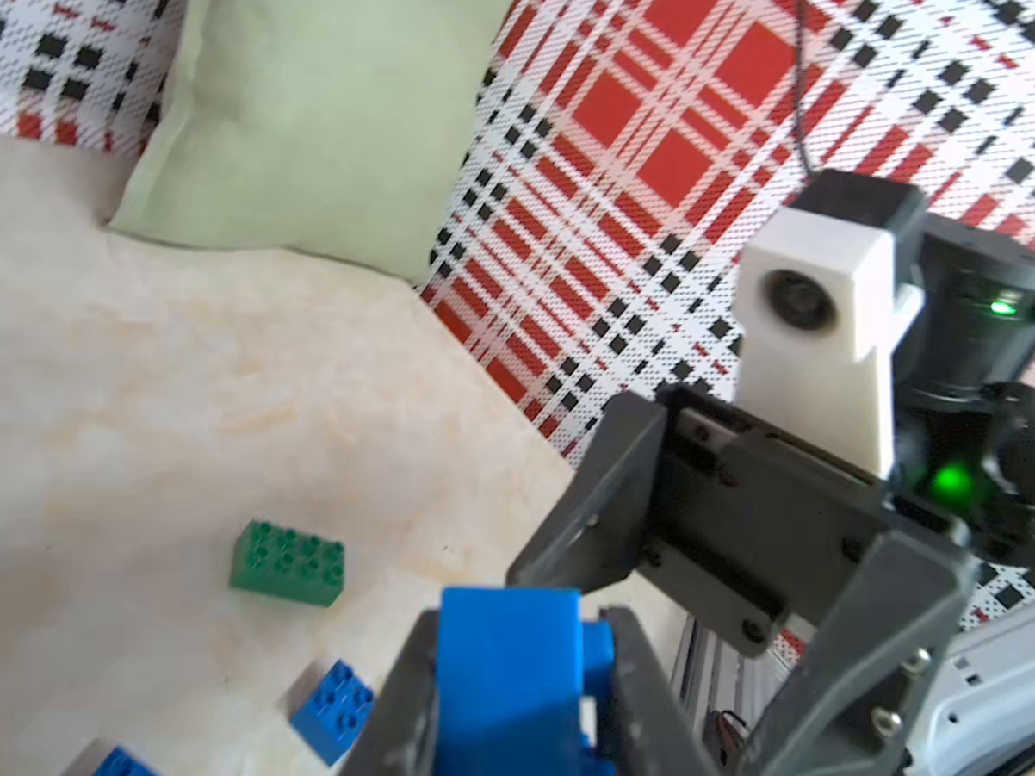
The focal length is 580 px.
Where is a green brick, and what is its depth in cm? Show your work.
Position in the image: (288, 561)
Edge pixels: (234, 552), (343, 576)
Size in pixels = sqrt((343 - 234)^2 + (576 - 552)^2) = 112 px
True size ≈ 6.6 cm
Distance = focal length * true size / size in pixels = 580 * 6.6 / 112 = 34.2 cm
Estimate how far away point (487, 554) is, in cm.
50.3
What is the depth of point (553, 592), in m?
0.075
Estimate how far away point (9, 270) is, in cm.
39.5
